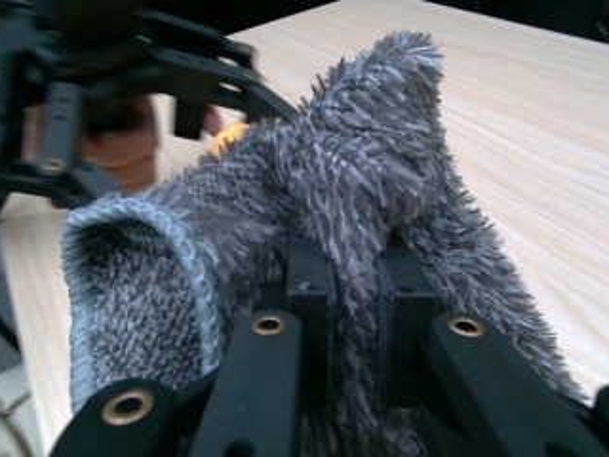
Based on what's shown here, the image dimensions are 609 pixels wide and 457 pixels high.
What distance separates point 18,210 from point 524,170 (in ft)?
1.282

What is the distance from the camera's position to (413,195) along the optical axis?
3.54 inches

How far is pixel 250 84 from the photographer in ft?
0.643

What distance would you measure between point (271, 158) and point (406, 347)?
0.052 meters

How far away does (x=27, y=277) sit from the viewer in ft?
0.886

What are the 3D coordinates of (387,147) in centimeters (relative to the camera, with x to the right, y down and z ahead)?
(1.8, -1.8, 9.0)

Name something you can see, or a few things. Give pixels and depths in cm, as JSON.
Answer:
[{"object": "cloth", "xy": [347, 191], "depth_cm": 8.7}]

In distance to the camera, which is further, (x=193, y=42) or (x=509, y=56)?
(x=509, y=56)

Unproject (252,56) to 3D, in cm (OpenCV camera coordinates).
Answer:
(-2.7, -9.0, 21.5)

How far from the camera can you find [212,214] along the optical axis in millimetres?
93

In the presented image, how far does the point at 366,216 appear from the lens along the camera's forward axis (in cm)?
8.8

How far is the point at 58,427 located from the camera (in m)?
0.196

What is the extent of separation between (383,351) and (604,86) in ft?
1.424

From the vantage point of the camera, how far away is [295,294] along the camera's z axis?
0.074 m

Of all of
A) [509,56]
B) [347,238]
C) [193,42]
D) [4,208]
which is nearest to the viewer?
[347,238]

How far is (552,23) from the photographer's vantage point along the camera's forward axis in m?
1.389

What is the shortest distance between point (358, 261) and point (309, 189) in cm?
1.9

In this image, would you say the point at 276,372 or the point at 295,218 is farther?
the point at 295,218
